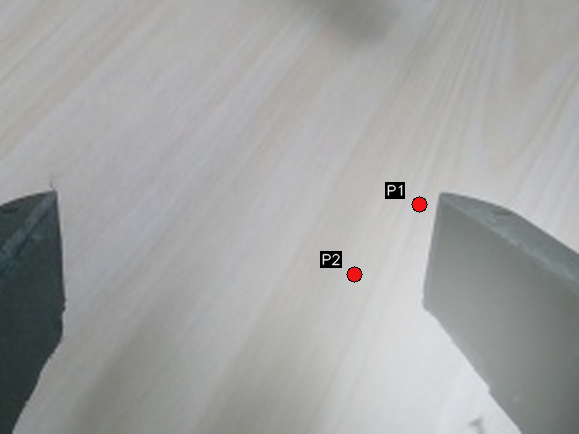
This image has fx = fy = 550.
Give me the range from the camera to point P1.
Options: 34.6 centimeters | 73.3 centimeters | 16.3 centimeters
16.3 centimeters
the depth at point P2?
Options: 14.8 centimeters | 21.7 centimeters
14.8 centimeters
